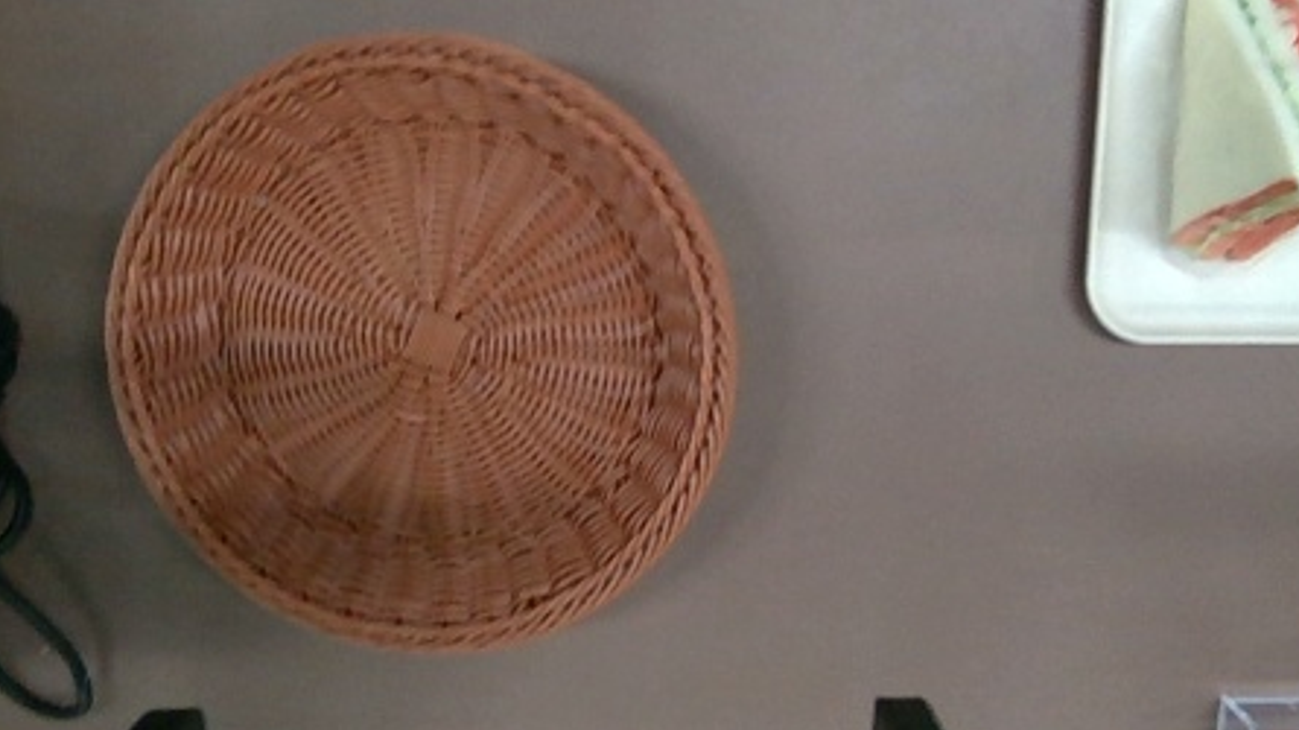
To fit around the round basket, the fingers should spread 28.9 cm.
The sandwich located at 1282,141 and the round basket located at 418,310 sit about 40.2 cm from each other.
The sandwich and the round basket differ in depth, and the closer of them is the sandwich.
